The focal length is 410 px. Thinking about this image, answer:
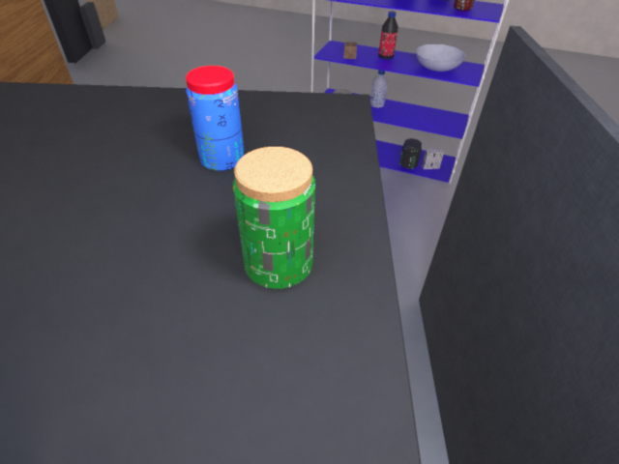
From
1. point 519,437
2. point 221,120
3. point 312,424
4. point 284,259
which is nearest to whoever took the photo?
point 312,424

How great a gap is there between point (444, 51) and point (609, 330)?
1.441m

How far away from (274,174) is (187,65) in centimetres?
259.1

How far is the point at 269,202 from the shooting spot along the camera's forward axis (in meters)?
0.391

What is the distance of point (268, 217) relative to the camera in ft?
1.305

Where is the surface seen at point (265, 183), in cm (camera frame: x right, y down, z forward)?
(-4.2, -4.6, 38.8)

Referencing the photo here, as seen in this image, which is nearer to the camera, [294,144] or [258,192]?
[258,192]

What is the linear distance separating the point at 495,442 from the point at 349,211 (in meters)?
0.525

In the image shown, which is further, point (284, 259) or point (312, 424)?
point (284, 259)

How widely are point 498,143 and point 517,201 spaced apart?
0.477 feet

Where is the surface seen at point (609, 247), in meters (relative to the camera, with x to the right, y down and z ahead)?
(0.348, 0.019, 0.477)

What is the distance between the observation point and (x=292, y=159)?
418mm

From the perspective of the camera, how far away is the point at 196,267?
504 mm

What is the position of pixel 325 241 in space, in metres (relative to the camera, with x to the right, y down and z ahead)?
(0.021, 0.012, 0.540)

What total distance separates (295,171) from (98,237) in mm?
303

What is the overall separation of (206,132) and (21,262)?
288 mm

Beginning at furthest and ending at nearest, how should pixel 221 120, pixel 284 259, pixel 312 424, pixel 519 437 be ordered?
pixel 519 437
pixel 221 120
pixel 284 259
pixel 312 424

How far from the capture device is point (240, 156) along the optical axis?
646 millimetres

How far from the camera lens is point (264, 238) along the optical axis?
0.419 m

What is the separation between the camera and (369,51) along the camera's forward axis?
1.707 metres

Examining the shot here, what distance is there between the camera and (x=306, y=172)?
0.401 m

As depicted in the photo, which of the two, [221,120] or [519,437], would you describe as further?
[519,437]

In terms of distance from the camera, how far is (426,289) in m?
1.256
